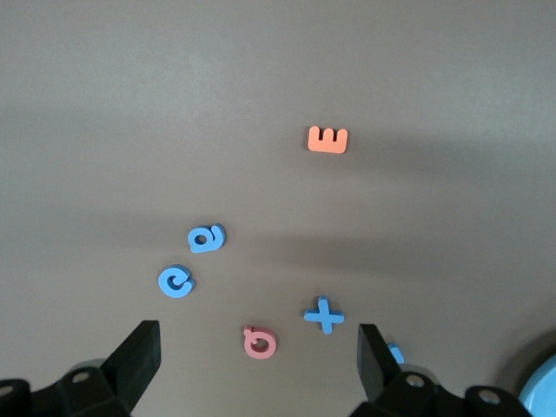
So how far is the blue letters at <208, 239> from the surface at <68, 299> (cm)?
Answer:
16.8 cm
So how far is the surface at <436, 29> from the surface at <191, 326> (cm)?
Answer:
34.8 cm
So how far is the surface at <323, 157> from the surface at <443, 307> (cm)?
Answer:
18.9 cm
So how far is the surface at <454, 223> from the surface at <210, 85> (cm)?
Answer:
24.7 cm
